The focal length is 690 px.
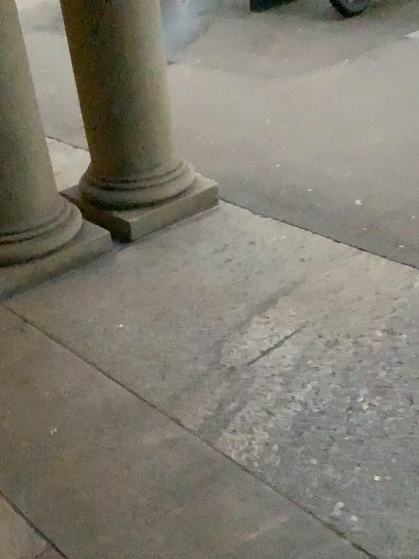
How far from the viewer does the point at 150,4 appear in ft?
9.96

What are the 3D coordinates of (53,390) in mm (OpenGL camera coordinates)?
(-518, -370, -2302)

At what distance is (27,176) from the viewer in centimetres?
284

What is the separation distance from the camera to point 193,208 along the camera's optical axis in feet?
11.3

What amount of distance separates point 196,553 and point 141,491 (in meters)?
0.27

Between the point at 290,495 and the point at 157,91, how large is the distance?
2038 mm

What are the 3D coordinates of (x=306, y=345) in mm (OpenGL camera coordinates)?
(344, -233, -2425)

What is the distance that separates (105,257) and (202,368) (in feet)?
3.21

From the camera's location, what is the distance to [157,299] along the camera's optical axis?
277 cm

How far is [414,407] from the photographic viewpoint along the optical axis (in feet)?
6.85

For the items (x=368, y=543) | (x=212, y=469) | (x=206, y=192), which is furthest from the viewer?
(x=206, y=192)

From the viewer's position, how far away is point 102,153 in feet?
10.7

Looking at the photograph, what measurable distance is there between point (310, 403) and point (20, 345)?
1.10m

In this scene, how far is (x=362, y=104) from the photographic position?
487 cm

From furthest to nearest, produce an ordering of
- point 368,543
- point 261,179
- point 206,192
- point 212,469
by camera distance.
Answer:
point 261,179
point 206,192
point 212,469
point 368,543

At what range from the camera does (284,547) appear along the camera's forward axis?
66.0 inches

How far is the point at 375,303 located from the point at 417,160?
1.55 metres

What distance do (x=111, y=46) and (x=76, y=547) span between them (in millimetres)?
2082

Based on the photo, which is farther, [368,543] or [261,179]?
[261,179]

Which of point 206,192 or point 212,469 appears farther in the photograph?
point 206,192

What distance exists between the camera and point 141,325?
261 centimetres

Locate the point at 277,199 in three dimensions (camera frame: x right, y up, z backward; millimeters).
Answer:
(350, 412, -3564)
